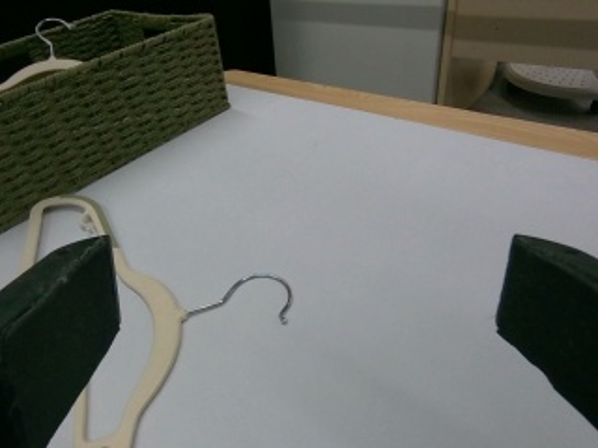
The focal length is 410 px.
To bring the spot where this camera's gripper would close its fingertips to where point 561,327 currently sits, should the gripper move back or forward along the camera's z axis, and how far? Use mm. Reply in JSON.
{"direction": "back", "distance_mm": 31}

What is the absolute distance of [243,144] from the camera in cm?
47.7

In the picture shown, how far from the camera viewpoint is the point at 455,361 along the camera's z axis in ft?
0.793

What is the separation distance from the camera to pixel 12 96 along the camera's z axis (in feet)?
1.160

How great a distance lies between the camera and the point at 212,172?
0.434 meters

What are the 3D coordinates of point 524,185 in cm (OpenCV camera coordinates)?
(19.2, -3.3, 36.1)

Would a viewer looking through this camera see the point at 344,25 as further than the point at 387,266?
Yes

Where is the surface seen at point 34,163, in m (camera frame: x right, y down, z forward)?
(-0.264, -0.061, 0.386)

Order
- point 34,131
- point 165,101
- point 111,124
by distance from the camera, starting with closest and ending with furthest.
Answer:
point 34,131, point 111,124, point 165,101

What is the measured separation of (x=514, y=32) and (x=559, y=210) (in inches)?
47.17

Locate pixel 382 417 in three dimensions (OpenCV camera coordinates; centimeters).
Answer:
(4.4, 10.4, 22.0)

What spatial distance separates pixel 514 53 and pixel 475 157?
114.2cm

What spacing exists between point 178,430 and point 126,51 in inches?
15.06

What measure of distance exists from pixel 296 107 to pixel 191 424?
42.4 centimetres

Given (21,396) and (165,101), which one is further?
(165,101)

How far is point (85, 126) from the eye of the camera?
41.4cm

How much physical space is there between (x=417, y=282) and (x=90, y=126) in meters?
0.362

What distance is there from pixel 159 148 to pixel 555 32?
1257 mm

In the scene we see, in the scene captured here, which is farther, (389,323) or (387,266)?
(387,266)

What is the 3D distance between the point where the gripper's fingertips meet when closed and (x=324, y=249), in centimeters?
21.5

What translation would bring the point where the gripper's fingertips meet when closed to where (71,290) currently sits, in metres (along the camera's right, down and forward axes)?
(-0.042, 0.006, -0.041)

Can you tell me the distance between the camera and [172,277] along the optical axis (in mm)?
317

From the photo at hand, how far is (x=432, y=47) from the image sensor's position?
55.73 inches

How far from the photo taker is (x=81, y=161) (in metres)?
0.421

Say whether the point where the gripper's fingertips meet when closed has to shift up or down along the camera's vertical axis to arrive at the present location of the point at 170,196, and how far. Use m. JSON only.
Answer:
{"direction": "up", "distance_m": 0.034}

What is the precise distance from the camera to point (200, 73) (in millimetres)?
509

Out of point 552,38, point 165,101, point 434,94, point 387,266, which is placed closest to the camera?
point 387,266
